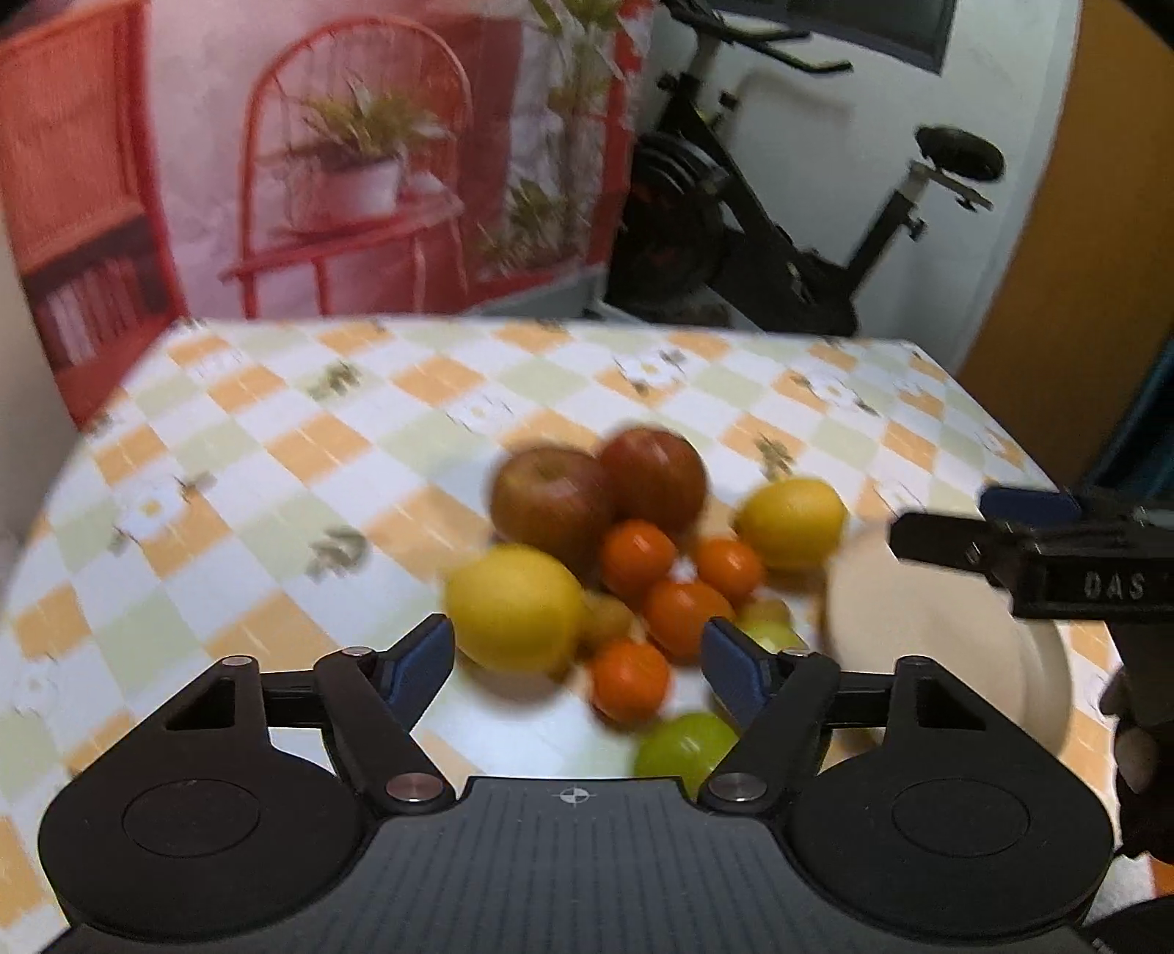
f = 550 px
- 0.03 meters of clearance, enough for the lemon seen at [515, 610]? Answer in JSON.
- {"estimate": false}
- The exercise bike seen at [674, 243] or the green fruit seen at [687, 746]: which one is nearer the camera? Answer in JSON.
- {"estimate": "green fruit"}
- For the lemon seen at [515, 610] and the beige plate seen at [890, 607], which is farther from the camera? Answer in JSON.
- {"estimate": "beige plate"}
